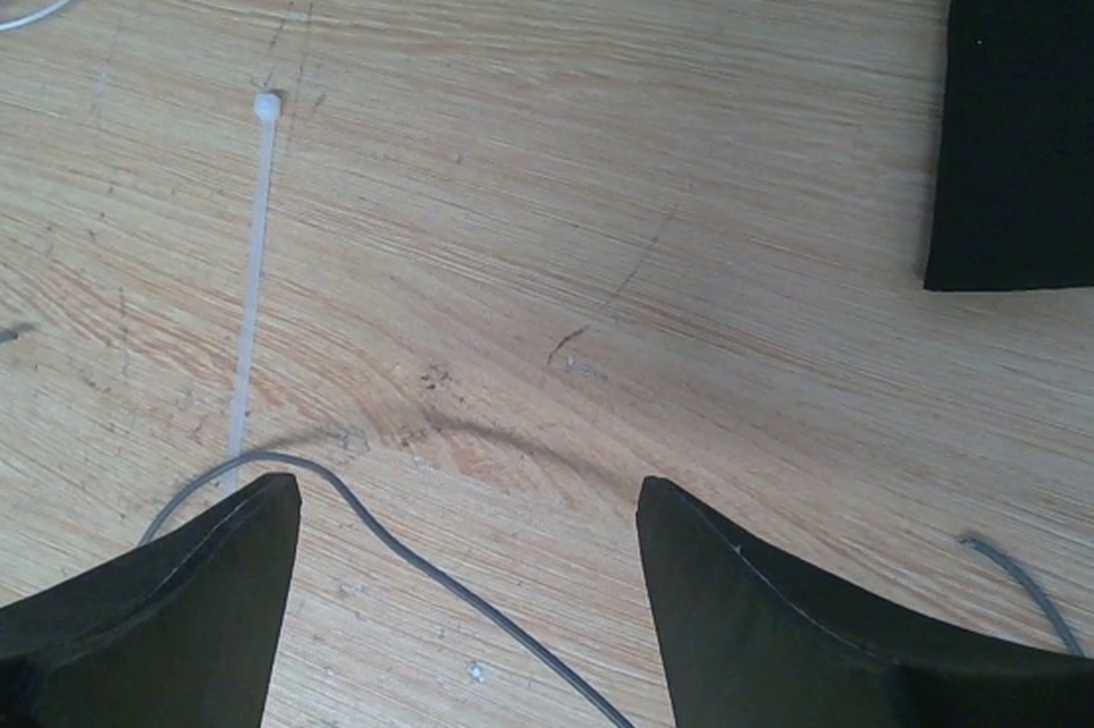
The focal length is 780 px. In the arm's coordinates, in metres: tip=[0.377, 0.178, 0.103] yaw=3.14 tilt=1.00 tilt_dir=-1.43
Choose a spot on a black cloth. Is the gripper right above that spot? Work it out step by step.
Black cloth: pixel (1027, 158)
Where the gripper would land: (538, 492)
Offset right in the image ≈ 0.134 m
Offset up in the image ≈ 0.087 m
Image right, in the arm's axes = (cos(yaw), sin(yaw)) = (cos(3.14), sin(3.14)) = (-1.000, 0.002)
Image up, in the arm's axes = (-sin(yaw), cos(yaw)) = (-0.002, -1.000)
Move = offset right × image right + offset up × image up = 0.134 × (-1.000, 0.002) + 0.087 × (-0.002, -1.000) = (-0.134, -0.087) m
New position = tip + move = (0.377, 0.178) + (-0.134, -0.087) = (0.243, 0.091) m
Distance to move = √((-0.134)² + (-0.087)²) = 0.160 m
Lined up (within 0.02 m)? 0.160 ≥ 0.02, so no
